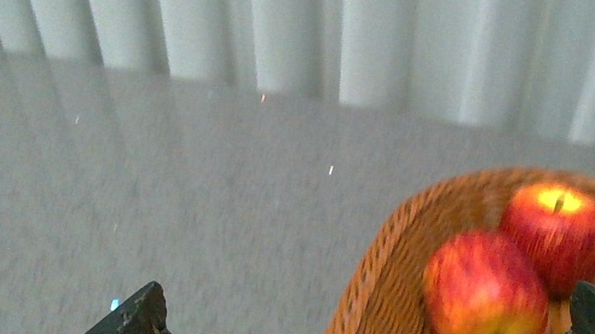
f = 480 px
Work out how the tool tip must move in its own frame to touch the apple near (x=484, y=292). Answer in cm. 8.1 cm right, then 10.7 cm down, then 11.6 cm forward.
